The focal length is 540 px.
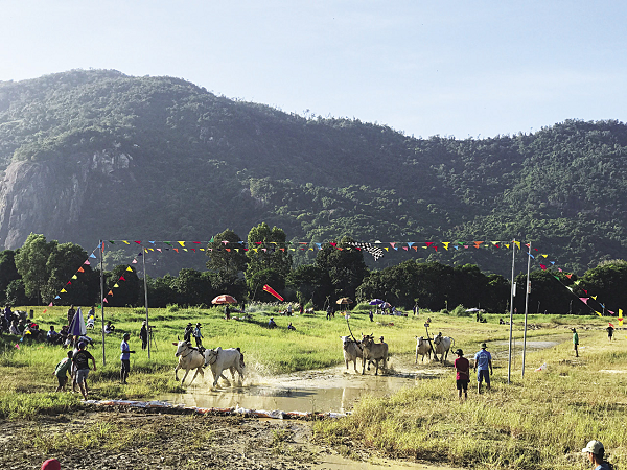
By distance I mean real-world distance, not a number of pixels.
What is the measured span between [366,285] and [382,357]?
54004mm

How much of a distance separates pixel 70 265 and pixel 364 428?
6278cm

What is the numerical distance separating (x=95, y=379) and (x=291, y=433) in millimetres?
10040

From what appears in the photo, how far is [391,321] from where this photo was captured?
51.2 m

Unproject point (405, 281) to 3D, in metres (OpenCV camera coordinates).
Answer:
(13.10, 6.59, 76.69)

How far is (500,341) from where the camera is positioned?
39094 mm

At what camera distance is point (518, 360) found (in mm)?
26641

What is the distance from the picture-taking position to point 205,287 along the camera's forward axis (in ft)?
235

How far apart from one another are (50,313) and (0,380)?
82.1 ft

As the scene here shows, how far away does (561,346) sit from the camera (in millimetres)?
35188

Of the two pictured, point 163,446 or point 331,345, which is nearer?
point 163,446

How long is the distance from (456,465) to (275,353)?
51.1 feet

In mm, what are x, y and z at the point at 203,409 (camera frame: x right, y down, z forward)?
(-3139, 4983, 15414)

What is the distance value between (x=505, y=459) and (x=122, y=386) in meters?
12.7

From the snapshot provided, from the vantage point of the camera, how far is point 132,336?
30594mm

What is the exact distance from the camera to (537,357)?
28.1 meters

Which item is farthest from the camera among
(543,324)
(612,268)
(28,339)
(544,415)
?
(612,268)

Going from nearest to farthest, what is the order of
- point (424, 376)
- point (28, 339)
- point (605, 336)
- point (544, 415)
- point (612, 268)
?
point (544, 415) < point (424, 376) < point (28, 339) < point (605, 336) < point (612, 268)

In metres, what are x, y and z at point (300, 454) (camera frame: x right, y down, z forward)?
(-0.28, 4.77, 11.73)

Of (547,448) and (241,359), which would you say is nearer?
(547,448)

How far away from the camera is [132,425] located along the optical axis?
13.8m

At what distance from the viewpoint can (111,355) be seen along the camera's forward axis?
2430 cm

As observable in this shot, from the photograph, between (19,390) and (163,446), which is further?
(19,390)
